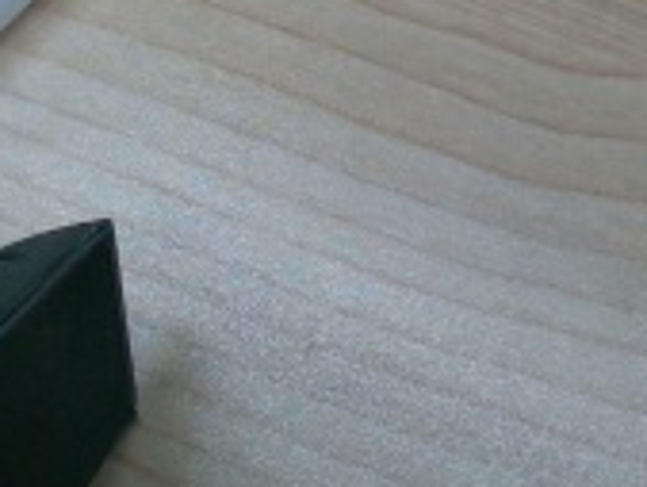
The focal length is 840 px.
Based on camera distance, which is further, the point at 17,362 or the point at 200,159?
the point at 200,159

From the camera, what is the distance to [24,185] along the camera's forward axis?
11.9 cm

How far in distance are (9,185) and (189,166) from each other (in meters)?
0.024

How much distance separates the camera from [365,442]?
0.323 feet

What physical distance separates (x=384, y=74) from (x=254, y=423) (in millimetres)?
50

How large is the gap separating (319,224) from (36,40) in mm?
53

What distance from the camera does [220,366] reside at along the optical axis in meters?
0.105

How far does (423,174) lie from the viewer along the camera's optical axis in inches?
4.34

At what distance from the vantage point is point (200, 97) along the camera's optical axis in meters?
0.121

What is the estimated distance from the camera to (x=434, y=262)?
10.5 cm

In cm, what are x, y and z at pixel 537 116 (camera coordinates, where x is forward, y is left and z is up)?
(11.1, -3.0, 1.7)

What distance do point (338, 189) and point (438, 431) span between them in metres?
0.034

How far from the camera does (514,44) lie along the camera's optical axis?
0.116 m

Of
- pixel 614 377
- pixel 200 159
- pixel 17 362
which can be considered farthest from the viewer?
pixel 200 159

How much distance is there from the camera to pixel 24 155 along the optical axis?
0.398 ft

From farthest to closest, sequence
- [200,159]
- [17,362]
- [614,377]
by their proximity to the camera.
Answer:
[200,159]
[614,377]
[17,362]

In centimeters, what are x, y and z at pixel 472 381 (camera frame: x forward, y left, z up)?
(9.9, -1.8, -1.6)

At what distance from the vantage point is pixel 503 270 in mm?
104

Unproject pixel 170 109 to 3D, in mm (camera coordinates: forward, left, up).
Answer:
(121, 21, 19)

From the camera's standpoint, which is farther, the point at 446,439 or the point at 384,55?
the point at 384,55

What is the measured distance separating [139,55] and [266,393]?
0.177ft

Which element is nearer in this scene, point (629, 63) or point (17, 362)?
point (17, 362)
